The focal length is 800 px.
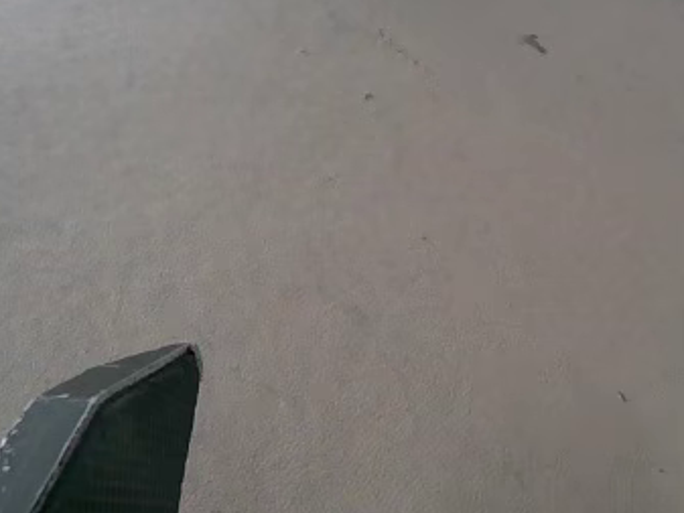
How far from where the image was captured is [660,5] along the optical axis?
0.767ft

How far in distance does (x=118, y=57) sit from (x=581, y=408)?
12.8cm

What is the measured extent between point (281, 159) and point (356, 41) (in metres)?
0.050

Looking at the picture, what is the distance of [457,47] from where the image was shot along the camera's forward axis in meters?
0.206

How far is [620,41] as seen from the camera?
217 millimetres

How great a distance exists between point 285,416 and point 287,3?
0.126 m

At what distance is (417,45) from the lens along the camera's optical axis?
0.671 feet

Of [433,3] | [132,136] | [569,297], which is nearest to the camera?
[569,297]

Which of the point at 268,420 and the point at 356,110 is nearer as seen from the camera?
the point at 268,420

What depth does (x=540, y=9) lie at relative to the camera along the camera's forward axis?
0.225 metres

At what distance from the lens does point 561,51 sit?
210mm

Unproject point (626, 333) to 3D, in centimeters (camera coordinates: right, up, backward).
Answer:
(5.2, -1.4, -14.2)

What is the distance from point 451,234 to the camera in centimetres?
15.7

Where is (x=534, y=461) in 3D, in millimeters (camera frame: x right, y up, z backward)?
(30, -32, -122)

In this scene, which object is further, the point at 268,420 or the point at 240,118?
the point at 240,118

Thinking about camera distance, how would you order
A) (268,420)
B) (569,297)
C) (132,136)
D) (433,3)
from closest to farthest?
(268,420) < (569,297) < (132,136) < (433,3)

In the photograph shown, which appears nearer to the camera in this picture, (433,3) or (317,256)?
(317,256)

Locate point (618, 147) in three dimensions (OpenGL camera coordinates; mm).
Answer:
(64, 25, -182)

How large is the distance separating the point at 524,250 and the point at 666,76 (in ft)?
0.276

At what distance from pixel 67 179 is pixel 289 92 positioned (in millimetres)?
53

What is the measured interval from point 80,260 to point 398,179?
6.4cm

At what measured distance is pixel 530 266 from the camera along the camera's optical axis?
152 millimetres

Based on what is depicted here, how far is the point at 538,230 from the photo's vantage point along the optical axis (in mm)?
160
